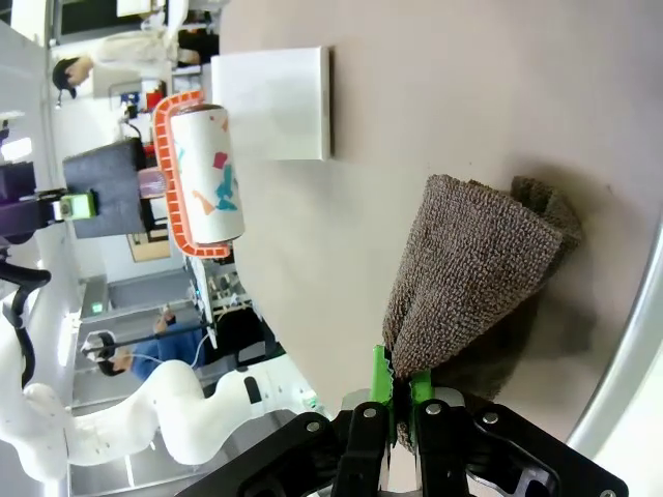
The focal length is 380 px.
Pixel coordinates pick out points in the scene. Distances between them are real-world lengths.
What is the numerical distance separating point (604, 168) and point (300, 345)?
1.523 feet

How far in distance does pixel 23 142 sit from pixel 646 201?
4546 mm

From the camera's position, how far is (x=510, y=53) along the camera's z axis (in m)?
0.16

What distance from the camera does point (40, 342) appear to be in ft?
9.60

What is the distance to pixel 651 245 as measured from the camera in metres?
0.11

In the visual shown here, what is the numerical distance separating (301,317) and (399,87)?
1.115 feet

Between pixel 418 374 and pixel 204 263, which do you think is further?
pixel 204 263

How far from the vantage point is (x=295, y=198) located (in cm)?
44.2

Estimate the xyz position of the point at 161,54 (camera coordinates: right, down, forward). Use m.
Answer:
(-0.869, -1.084, 1.663)

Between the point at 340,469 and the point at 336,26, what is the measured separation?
0.33 metres

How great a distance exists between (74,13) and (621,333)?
212.44 inches

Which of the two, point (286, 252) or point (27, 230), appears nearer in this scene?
point (27, 230)

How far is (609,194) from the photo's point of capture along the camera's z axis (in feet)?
0.42

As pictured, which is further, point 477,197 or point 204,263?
point 204,263

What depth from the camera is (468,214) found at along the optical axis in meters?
0.11

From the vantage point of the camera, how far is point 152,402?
66.2 cm

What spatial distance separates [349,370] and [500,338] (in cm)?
23.2

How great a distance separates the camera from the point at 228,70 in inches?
12.26

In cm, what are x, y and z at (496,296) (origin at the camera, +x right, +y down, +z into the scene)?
(5.2, 1.1, 10.6)

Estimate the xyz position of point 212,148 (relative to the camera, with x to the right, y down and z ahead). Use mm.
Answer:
(-82, -80, 258)

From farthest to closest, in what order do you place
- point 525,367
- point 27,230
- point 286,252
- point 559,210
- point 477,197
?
point 286,252 → point 27,230 → point 525,367 → point 559,210 → point 477,197

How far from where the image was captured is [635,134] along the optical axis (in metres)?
0.11

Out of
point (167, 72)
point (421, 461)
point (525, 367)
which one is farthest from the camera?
point (167, 72)
